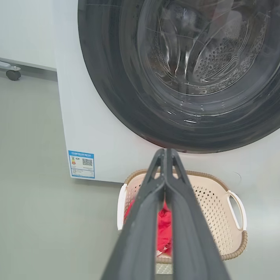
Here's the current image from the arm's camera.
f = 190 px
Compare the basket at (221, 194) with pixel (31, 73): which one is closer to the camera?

The basket at (221, 194).

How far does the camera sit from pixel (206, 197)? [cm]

56.2 centimeters.

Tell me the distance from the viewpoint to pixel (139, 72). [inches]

15.7 inches.

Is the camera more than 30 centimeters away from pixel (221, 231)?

Yes.

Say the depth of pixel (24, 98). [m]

0.999 meters.

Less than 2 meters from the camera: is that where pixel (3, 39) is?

Yes.

